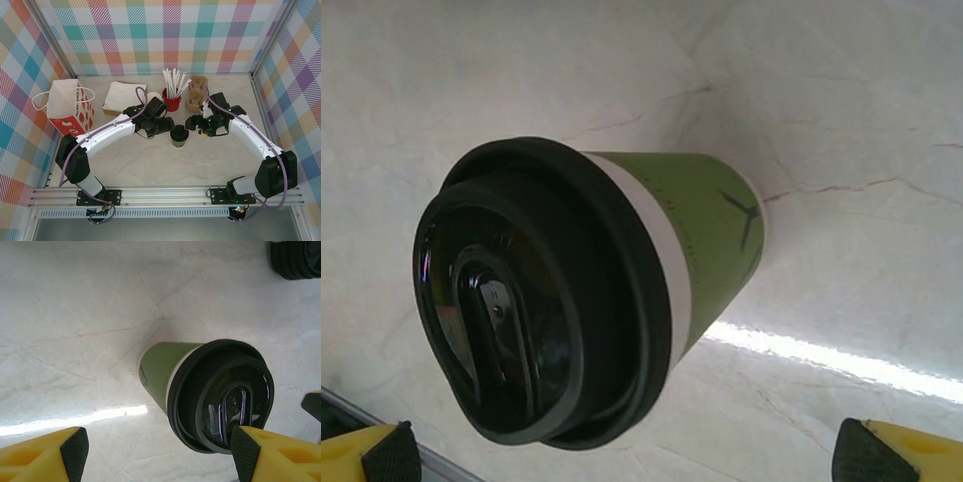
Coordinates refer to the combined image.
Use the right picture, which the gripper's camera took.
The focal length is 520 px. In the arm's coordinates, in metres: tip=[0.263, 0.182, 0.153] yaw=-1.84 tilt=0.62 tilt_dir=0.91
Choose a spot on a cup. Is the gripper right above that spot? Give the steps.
Cup: at (709, 232)
Going straight down, the gripper lands at: (822, 267)
Error right in the picture ≈ -0.015 m
Error up in the picture ≈ 0.026 m
Picture right, in the arm's axes = (cos(yaw), sin(yaw)) = (cos(-1.84), sin(-1.84)) = (-0.266, -0.964)
Picture up, in the arm's axes = (-sin(yaw), cos(yaw)) = (0.964, -0.266)
Move = error right × picture right + error up × picture up = -0.015 × (-0.266, -0.964) + 0.026 × (0.964, -0.266) = (0.029, 0.008) m
Goal = tip + move = (0.263, 0.182) + (0.029, 0.008) = (0.292, 0.190) m
Length of the move = √(0.029² + 0.008²) = 0.030 m
Lined up (within 0.02 m)? 0.030 ≥ 0.02, so no
